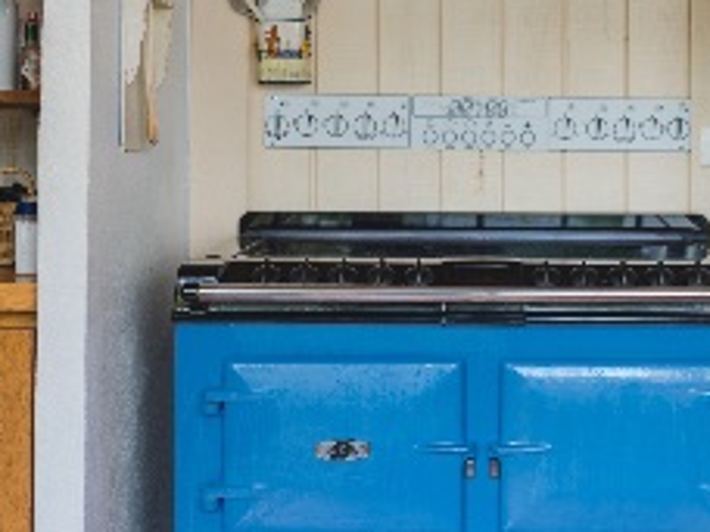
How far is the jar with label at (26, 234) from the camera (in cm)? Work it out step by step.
Opposite edges: (25, 199), (25, 277)
Physical size ≈ 14.4 cm
Apparent size = 277 - 199 = 78 px
Focal length ≈ 1460 px
Distance from the camera = focal length * physical size / apparent size = 1460 * 14.4 / 78 = 269.5 cm
